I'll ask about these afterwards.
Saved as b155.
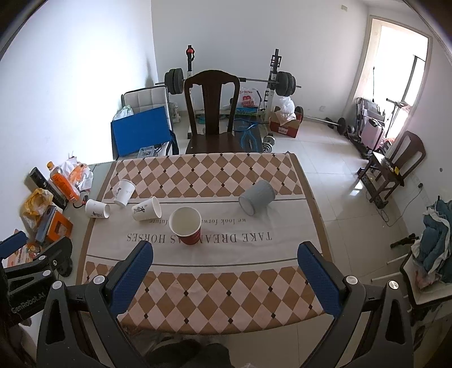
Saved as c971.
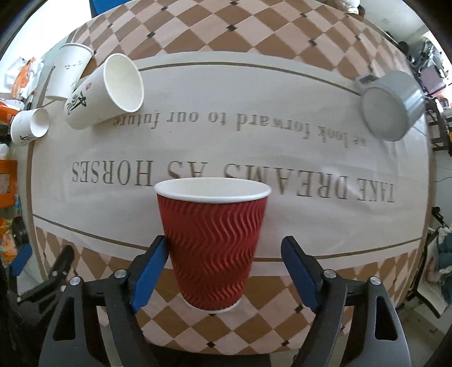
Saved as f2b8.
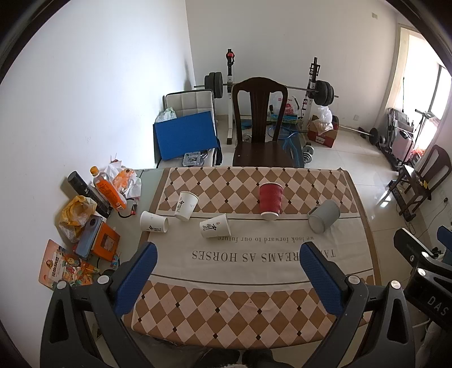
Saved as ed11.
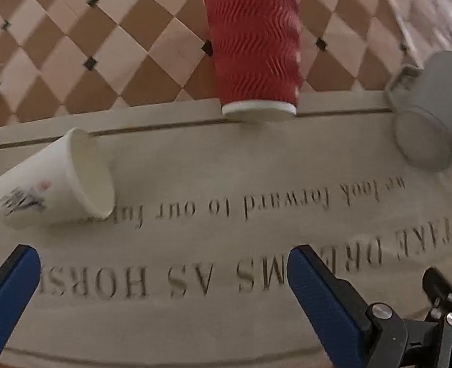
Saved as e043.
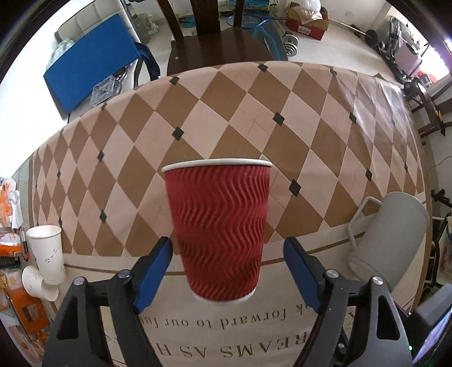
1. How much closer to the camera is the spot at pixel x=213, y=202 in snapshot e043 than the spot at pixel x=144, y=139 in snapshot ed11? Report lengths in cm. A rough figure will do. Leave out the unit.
17
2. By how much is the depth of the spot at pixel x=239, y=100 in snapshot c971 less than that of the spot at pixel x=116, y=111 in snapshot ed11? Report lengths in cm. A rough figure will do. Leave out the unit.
9
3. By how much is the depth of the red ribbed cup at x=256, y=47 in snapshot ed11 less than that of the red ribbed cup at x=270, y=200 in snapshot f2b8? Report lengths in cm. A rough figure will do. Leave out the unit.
36
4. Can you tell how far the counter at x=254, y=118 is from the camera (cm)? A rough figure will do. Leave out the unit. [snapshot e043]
19
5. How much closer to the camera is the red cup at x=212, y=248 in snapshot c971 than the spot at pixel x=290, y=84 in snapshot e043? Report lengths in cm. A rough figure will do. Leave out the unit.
9
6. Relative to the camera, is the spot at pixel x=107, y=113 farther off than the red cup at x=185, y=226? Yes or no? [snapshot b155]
Yes
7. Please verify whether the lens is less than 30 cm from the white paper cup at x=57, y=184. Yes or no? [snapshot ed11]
Yes
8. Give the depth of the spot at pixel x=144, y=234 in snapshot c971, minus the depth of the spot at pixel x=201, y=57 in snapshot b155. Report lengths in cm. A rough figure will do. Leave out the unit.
-153
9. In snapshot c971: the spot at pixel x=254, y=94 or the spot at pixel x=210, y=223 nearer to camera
spot at pixel x=210, y=223
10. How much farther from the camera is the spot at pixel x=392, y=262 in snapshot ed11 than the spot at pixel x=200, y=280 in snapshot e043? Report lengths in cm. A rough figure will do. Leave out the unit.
17
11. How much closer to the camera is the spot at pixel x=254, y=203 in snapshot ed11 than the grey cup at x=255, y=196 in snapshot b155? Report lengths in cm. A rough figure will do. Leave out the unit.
28
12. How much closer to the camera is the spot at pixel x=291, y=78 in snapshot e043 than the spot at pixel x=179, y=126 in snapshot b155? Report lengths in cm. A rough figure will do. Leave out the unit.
204
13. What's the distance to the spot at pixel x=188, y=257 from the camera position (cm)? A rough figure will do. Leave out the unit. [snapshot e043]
11
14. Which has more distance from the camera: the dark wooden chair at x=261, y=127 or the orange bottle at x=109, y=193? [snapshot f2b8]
dark wooden chair
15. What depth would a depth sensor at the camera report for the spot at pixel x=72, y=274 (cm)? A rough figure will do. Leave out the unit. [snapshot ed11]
25
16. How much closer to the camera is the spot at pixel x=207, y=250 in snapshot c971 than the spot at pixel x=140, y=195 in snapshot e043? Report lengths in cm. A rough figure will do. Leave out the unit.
9
